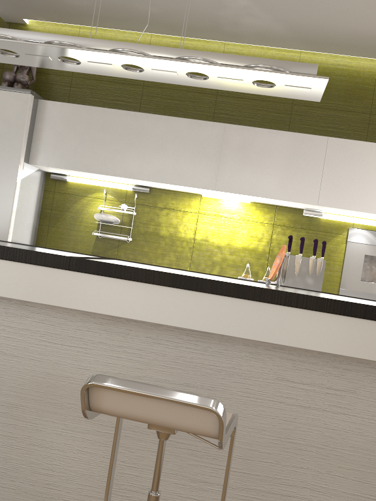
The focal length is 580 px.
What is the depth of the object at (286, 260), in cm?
376.9
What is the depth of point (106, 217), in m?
3.948
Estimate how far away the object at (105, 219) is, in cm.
397.2
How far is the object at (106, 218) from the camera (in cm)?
397.3
